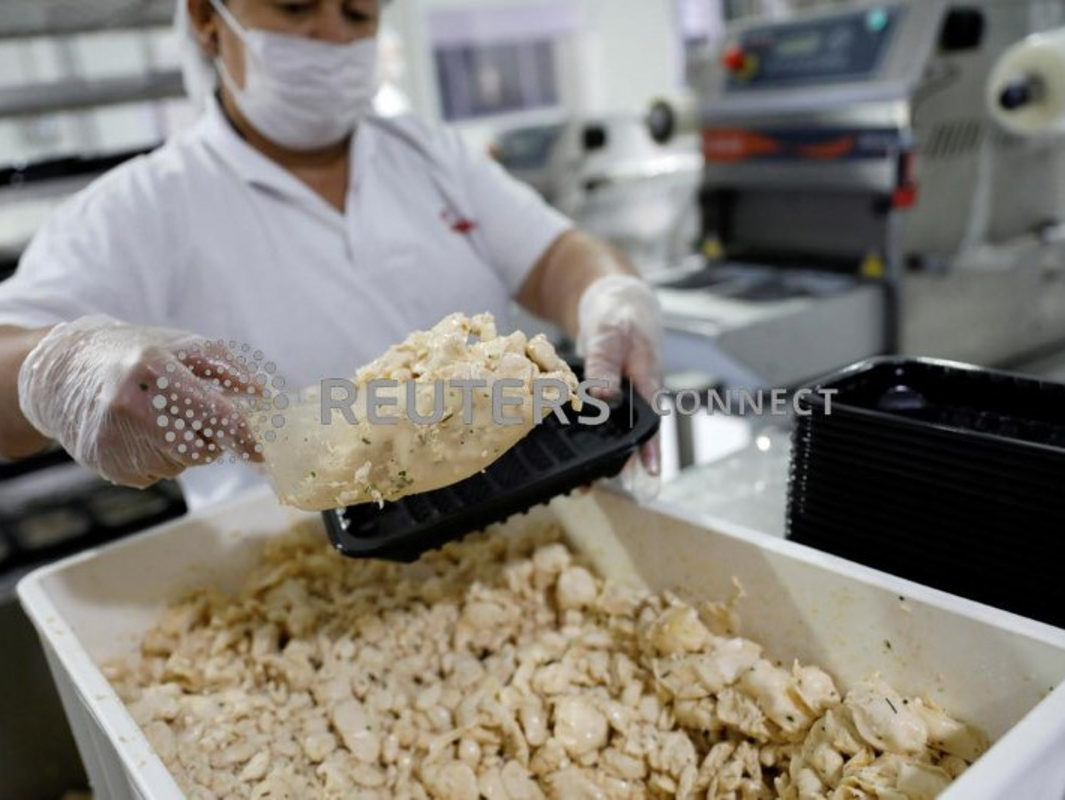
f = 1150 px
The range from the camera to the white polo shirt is 110.1 cm.
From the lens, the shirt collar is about 111.1 cm away.
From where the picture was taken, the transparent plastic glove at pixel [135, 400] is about 67.4 cm away.
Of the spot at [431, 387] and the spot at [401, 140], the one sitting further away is the spot at [401, 140].
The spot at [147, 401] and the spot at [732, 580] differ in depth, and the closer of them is the spot at [147, 401].
